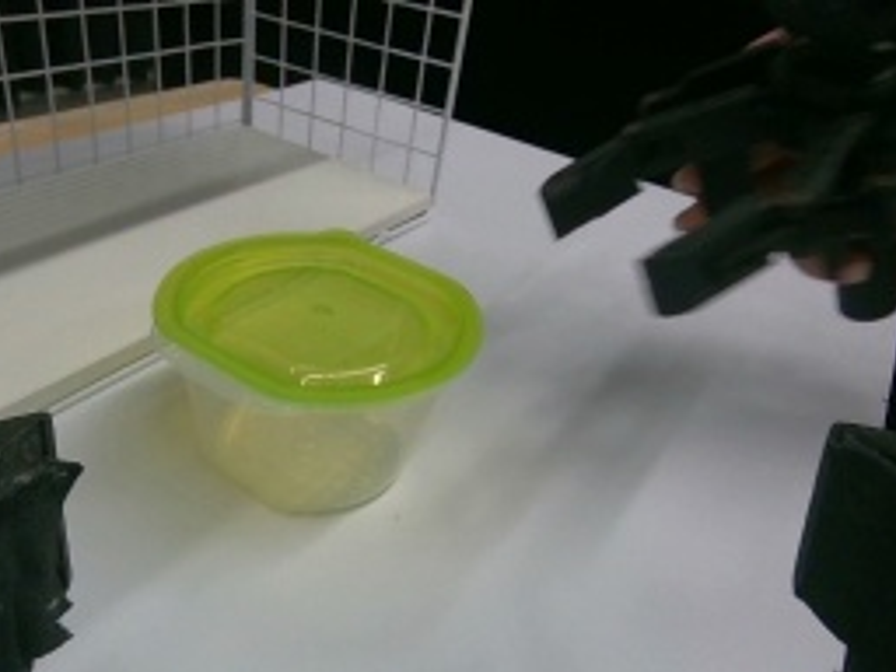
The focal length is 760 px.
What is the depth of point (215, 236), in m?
0.387
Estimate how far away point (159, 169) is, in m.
0.444
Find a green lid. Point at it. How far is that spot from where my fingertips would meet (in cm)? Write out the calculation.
Where the fingertips would meet: at (425, 471), depth ≈ 11.4 cm
Green lid: at (313, 313), depth ≈ 26.9 cm
Ahead = object depth - fingertip depth = 26.9 - 11.4 = 15.5 cm
Right of the fingertips ≈ -2.6 cm
Down from the fingertips ≈ -4.5 cm
Distance = sqrt(ahead^2 + right^2 + down^2) = sqrt(15.5^2 + (-2.6)^2 + (-4.5)^2) = 16.3 cm
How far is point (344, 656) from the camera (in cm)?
21.8
